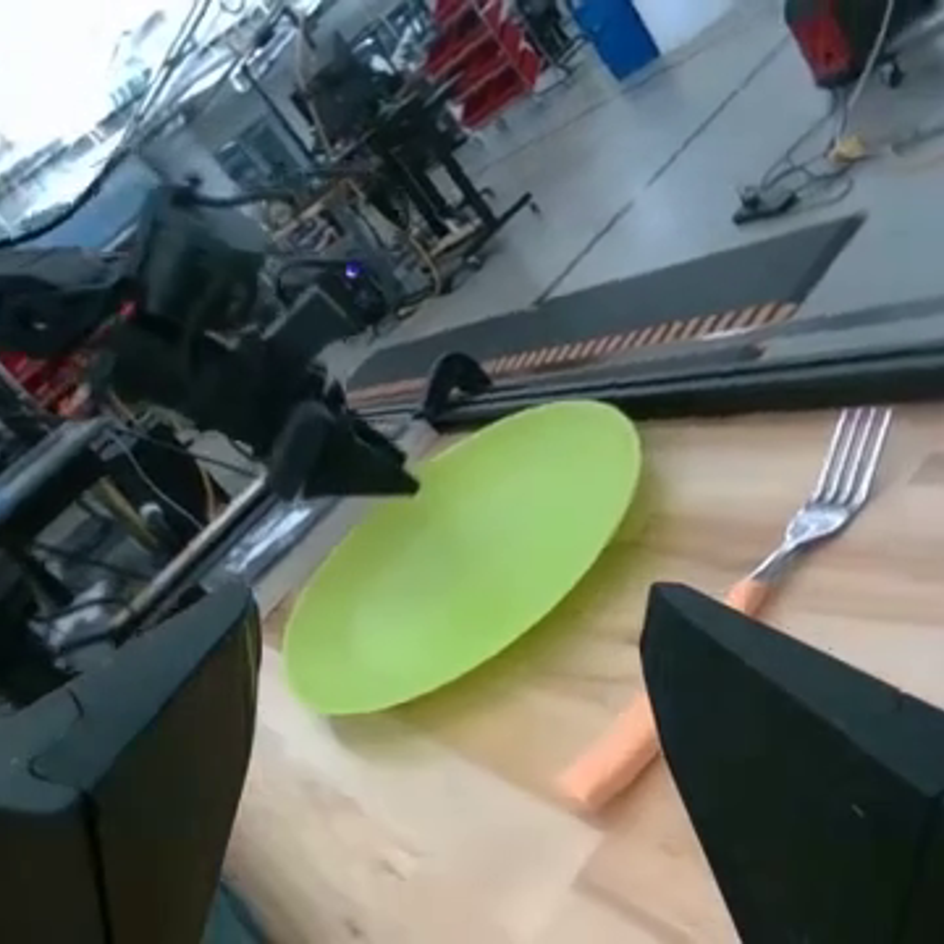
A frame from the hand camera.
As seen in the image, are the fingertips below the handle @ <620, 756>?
no
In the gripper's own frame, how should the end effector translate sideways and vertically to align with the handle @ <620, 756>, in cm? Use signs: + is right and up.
(7.4, -14.2)
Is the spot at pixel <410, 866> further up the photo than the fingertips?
no
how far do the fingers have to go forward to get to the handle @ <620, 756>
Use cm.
15.3
